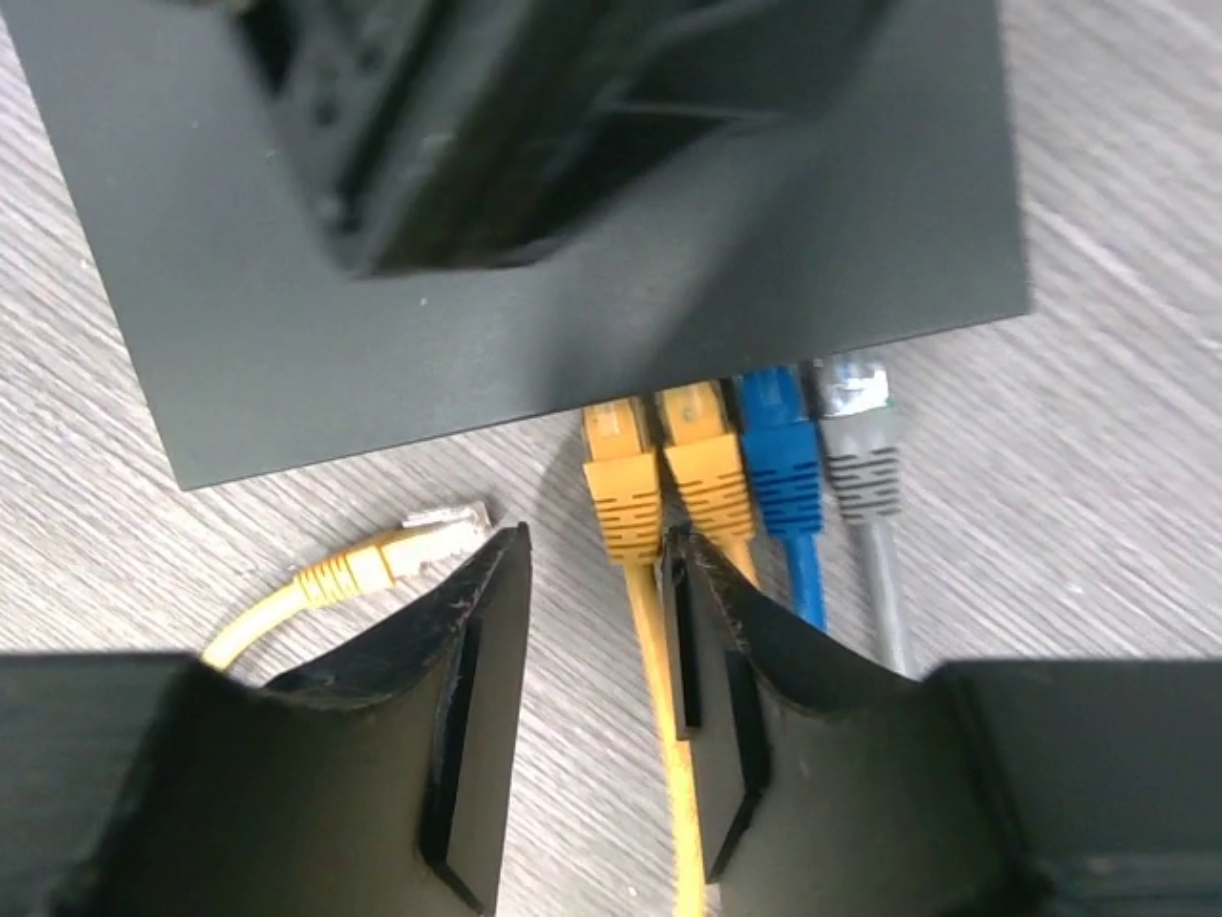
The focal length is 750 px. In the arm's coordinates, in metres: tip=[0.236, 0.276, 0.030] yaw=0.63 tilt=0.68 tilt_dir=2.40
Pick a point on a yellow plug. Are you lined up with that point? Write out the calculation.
Yellow plug: pixel (701, 453)
Going straight down, the gripper lands at: (599, 547)
Error right in the picture ≈ 0.020 m
Error up in the picture ≈ 0.022 m
Picture right, in the arm's axes = (cos(yaw), sin(yaw)) = (cos(0.63), sin(0.63)) = (0.808, 0.589)
Picture up, in the arm's axes = (-sin(yaw), cos(yaw)) = (-0.589, 0.808)
Move = error right · picture right + error up · picture up = 0.020 · (0.808, 0.589) + 0.022 · (-0.589, 0.808) = (0.003, 0.030) m
Goal = tip + move = (0.236, 0.276) + (0.003, 0.030) = (0.239, 0.306) m
Distance to move = √(0.003² + 0.030²) = 0.030 m
Lined up (within 0.02 m)? 0.030 ≥ 0.02, so no
